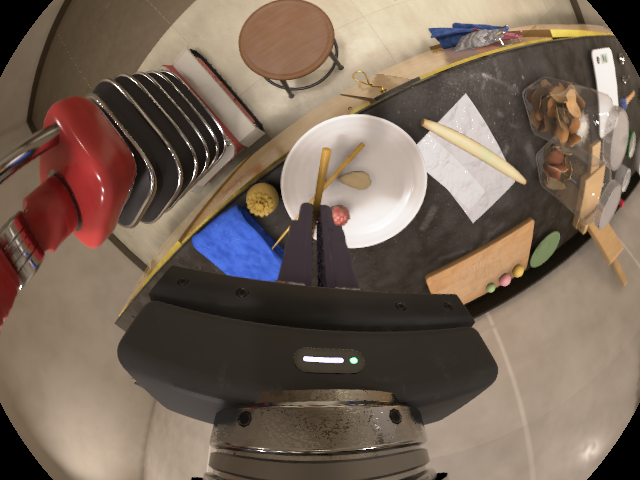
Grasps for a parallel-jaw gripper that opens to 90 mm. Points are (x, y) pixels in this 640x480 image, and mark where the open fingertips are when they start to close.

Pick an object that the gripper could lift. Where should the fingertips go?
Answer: [[250, 171], [273, 217]]

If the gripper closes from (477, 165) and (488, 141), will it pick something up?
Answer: Yes

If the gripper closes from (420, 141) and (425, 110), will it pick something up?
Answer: No

